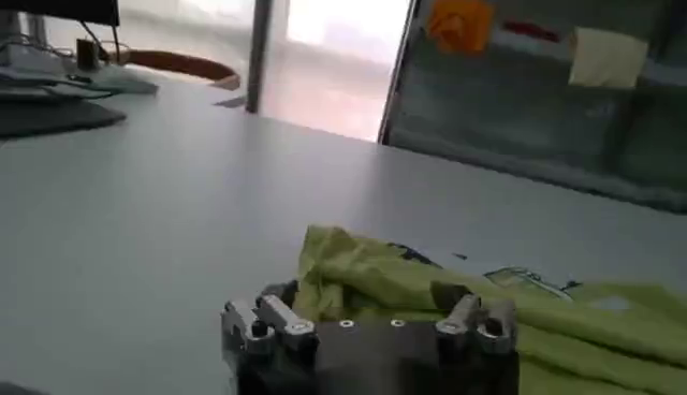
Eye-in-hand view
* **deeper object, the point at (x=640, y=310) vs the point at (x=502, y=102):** the point at (x=502, y=102)
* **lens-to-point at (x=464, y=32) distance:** 104.1 centimetres
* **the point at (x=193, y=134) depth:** 48.6 centimetres
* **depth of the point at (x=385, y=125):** 109.0 centimetres
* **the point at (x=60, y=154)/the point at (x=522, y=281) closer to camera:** the point at (x=522, y=281)
